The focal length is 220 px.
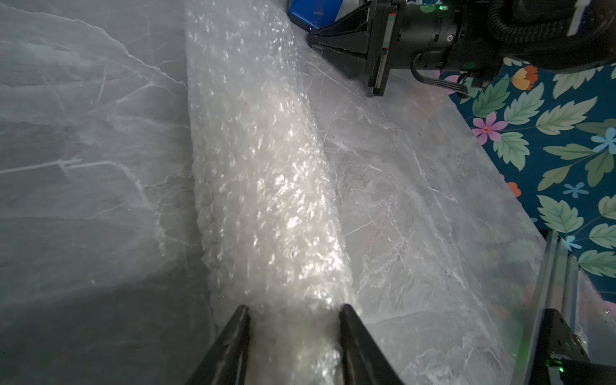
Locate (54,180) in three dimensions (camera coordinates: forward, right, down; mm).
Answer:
(113, -129, -7)

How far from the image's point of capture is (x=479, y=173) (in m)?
0.368

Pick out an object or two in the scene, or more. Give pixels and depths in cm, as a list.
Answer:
- rolled bubble wrap [266,167]: 10.1 cm

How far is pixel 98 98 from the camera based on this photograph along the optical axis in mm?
136

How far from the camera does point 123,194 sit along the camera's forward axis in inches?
4.88

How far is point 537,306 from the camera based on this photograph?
29.4 centimetres

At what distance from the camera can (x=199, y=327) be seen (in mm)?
118

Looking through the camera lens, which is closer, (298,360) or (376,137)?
(298,360)

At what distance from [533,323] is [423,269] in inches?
7.96

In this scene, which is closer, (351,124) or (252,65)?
(252,65)

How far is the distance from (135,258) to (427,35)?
299 mm

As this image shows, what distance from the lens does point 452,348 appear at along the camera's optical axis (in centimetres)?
19.6

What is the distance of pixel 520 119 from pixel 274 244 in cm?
57.9

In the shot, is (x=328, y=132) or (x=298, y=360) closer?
(x=298, y=360)

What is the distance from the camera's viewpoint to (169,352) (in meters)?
0.109

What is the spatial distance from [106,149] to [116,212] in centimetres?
3.7

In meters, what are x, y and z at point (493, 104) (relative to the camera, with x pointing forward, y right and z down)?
(0.445, 0.405, -0.172)

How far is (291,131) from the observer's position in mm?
114
